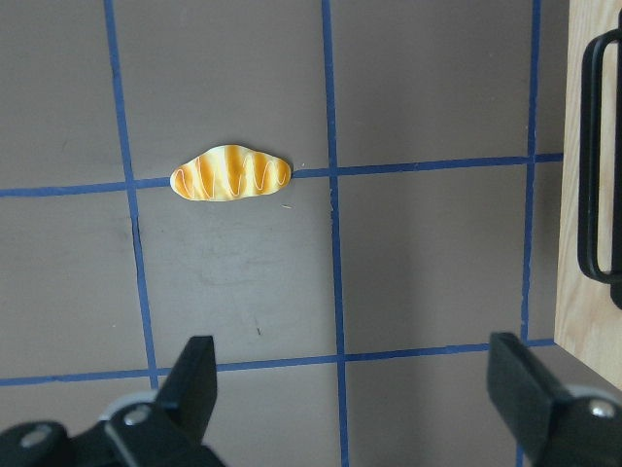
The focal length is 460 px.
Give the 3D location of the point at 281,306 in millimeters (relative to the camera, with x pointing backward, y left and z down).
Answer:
(-573, 47, 94)

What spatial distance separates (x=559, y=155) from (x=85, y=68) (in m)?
0.566

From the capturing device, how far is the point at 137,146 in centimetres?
53.0

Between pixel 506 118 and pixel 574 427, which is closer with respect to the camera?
pixel 574 427

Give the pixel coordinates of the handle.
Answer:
(593,157)

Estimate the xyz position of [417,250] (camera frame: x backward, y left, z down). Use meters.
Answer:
(-0.568, -0.123, 0.023)

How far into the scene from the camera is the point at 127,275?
1.828 ft

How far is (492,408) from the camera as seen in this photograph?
2.008ft

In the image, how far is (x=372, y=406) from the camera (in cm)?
60.4

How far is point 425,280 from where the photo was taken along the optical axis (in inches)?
22.64

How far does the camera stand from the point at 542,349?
0.600m

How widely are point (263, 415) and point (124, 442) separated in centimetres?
54.9

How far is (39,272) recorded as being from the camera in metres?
0.551

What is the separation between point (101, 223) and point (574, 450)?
55.7 centimetres

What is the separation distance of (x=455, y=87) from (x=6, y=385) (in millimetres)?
668

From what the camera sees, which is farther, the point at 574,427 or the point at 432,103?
the point at 432,103

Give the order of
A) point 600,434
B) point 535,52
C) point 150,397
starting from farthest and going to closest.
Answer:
1. point 150,397
2. point 535,52
3. point 600,434

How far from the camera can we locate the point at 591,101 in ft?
1.020
